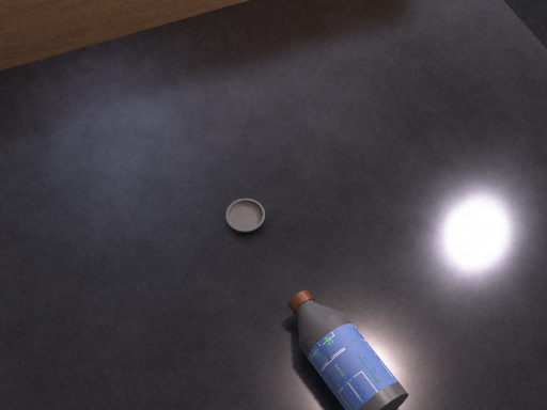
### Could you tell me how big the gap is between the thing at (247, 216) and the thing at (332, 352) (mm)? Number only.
124

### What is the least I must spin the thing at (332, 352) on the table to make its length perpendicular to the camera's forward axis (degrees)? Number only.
56

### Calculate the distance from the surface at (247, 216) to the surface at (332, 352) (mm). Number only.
246

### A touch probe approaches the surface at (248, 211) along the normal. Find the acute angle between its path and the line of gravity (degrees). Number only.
1

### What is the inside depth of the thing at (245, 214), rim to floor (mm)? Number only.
8

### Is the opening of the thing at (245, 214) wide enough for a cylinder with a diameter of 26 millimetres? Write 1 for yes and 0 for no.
1

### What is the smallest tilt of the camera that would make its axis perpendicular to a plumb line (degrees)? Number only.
56

